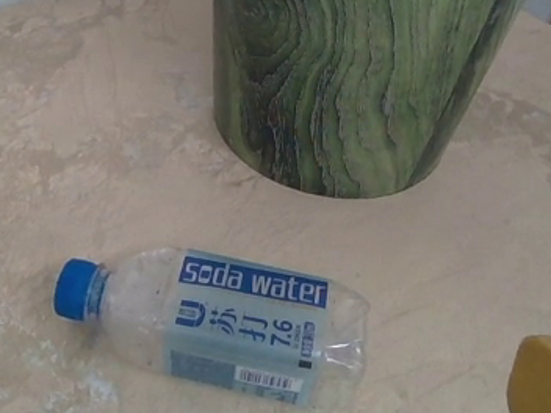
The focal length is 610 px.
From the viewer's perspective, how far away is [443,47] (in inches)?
13.71

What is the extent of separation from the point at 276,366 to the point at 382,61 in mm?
175

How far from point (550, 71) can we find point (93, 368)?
1.595ft

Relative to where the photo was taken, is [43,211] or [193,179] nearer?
[43,211]

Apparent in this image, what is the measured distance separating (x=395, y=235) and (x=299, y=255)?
70mm

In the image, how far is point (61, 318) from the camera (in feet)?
1.144

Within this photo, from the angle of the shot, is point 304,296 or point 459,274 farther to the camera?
point 459,274

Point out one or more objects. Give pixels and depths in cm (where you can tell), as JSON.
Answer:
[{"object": "bin", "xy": [390, 10], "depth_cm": 32.2}, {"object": "clear bottle", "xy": [226, 323]}]

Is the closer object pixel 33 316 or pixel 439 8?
pixel 439 8

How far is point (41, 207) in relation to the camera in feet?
1.315

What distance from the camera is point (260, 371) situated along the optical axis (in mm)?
305

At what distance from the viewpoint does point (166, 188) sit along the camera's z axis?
1.402 ft

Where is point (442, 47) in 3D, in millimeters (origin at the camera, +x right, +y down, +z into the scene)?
(92, -89, 348)

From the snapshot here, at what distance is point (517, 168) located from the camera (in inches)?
19.26

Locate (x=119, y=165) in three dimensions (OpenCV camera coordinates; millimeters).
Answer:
(-114, -30, 437)

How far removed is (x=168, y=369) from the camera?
1.061ft

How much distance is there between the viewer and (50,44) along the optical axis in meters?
0.527

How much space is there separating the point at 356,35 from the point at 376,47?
0.047 ft
